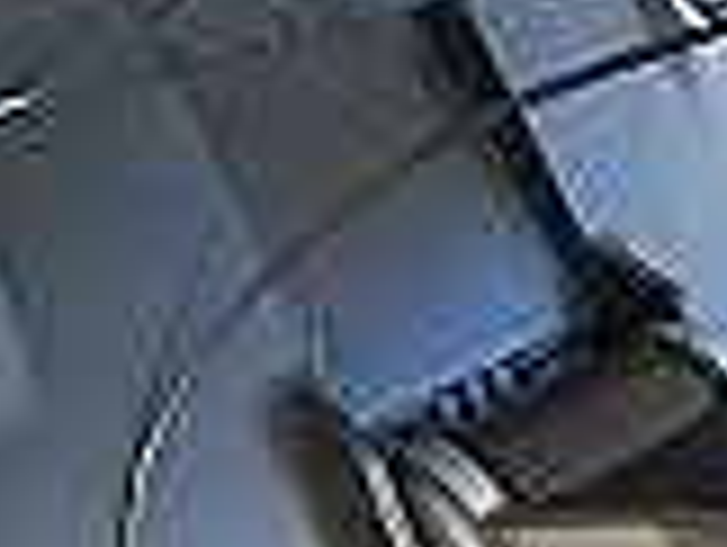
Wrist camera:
In this image, the depth of the surface at <363, 121> is roughly fifty-two centimetres.
Looking through the camera, the surface at <695, 291> is about fifty centimetres away.
The camera sees the surface at <426, 67> at a depth of fifty-four centimetres.
From the surface at <444, 94> to the surface at <363, 515> it is twenty-eight centimetres.
Looking through the camera, the surface at <363, 515> is about forty centimetres away.
